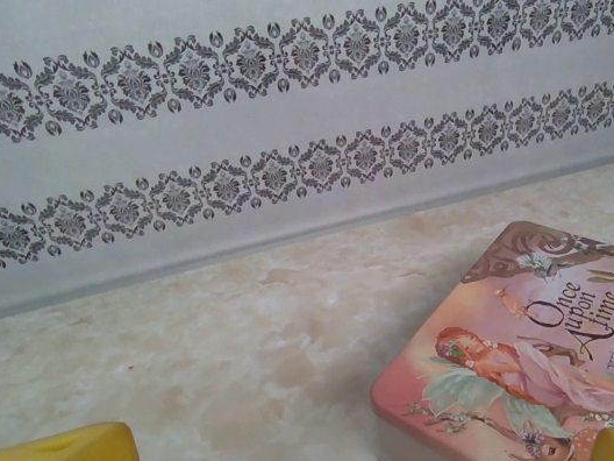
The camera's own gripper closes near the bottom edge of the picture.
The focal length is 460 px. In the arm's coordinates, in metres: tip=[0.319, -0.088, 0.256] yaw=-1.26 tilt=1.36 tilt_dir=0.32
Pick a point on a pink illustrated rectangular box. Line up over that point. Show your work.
Pink illustrated rectangular box: pixel (569, 337)
Spot straight below the gripper: below the picture
Offset right in the picture: about 0.137 m
Offset up in the picture: about 0.177 m
Picture right, in the arm's axes = (cos(yaw), sin(yaw)) = (cos(-1.26), sin(-1.26)) = (0.306, -0.952)
Picture up, in the arm's axes = (-sin(yaw), cos(yaw)) = (0.952, 0.306)
Move = offset right * picture right + offset up * picture up = 0.137 * (0.306, -0.952) + 0.177 * (0.952, 0.306) = (0.210, -0.076) m
New position = tip + move = (0.319, -0.088) + (0.210, -0.076) = (0.529, -0.164) m
Length of the move = sqrt(0.210^2 + (-0.076)^2) = 0.223 m
Already lined up (within 0.02 m)? 0.223 >= 0.02, so no
